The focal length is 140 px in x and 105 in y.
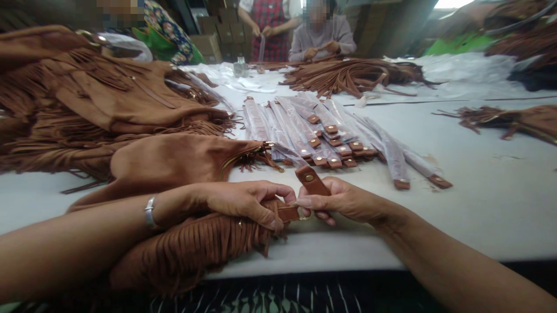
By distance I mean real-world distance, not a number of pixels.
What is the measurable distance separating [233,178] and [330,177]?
0.197m

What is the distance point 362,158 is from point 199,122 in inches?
16.45

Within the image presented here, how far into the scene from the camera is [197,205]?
0.170 m

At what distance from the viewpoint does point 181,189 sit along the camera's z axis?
16.9 cm

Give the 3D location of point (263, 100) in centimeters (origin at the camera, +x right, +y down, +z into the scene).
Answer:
(-4.1, -33.7, 62.1)

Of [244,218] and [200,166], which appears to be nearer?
[244,218]

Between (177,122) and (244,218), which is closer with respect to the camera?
(244,218)

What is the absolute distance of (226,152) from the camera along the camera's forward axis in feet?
0.907

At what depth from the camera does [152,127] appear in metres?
0.303

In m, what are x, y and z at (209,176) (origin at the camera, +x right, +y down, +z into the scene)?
(-0.119, 0.050, 0.263)

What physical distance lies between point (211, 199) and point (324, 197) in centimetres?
13.7

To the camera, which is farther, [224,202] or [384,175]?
[384,175]

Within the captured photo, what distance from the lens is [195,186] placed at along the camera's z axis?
171mm

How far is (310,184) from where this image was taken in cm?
17.8

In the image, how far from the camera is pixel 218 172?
0.275 metres

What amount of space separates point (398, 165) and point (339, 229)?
0.215 metres

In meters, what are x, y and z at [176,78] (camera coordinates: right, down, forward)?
(-0.349, -0.382, 0.504)

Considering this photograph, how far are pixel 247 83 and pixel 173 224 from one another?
907 millimetres

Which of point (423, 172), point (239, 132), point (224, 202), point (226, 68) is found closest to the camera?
point (224, 202)

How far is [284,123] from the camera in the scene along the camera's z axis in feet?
1.249

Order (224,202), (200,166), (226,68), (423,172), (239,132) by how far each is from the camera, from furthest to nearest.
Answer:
(226,68) > (239,132) > (423,172) > (200,166) > (224,202)

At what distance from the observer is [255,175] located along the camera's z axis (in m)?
0.303

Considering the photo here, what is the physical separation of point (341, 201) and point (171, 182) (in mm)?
258
